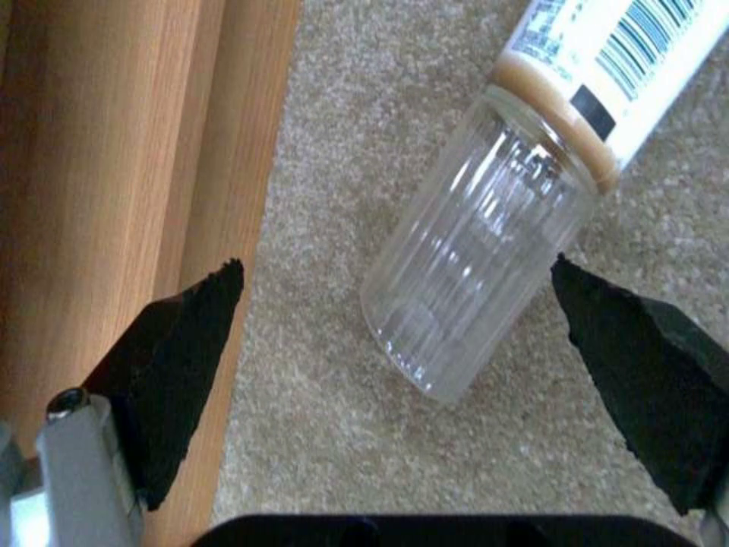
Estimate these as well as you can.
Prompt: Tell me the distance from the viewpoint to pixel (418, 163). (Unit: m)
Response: Pixel (418, 163) is at a depth of 0.188 m.

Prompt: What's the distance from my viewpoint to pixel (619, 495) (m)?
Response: Looking through the camera, pixel (619, 495) is about 0.138 m away.

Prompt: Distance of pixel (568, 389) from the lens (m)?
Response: The camera is separated from pixel (568, 389) by 0.148 m.

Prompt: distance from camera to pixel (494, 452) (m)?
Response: The depth of pixel (494, 452) is 0.161 m.

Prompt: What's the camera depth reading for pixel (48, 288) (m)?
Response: In this image, the depth of pixel (48, 288) is roughly 0.244 m.

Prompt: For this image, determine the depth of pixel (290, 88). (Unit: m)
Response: Pixel (290, 88) appears at a camera distance of 0.238 m.

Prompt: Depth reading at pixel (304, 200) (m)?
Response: Measured from the camera, pixel (304, 200) is 0.227 m away.

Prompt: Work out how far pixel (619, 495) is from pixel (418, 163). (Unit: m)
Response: The 3D distance between pixel (619, 495) and pixel (418, 163) comes to 0.134 m.

